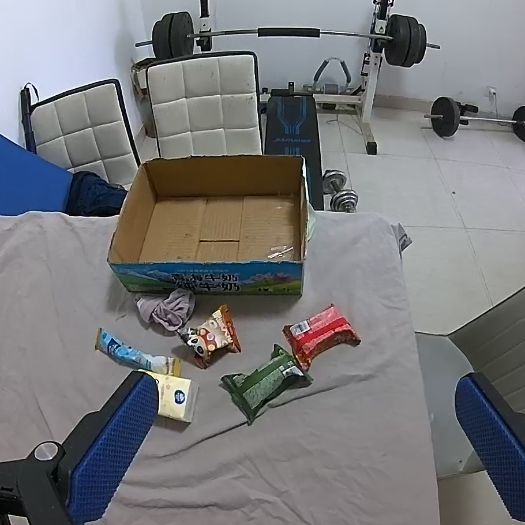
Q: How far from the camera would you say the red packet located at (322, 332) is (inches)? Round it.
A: 22 inches.
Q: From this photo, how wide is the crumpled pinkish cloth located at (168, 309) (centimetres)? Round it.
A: 6 centimetres.
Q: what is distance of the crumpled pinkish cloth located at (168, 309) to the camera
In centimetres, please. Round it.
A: 56 centimetres.
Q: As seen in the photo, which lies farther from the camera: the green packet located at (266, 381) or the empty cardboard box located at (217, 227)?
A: The empty cardboard box.
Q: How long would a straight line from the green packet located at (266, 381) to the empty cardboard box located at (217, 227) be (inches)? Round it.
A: 13 inches.
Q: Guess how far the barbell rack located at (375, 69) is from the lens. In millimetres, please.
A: 1814 millimetres.
